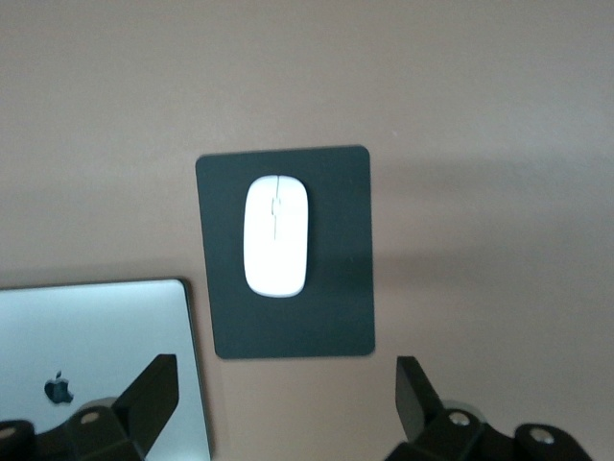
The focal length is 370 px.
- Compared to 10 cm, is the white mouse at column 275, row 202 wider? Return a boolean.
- False
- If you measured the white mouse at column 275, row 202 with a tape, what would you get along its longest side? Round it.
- 11 cm
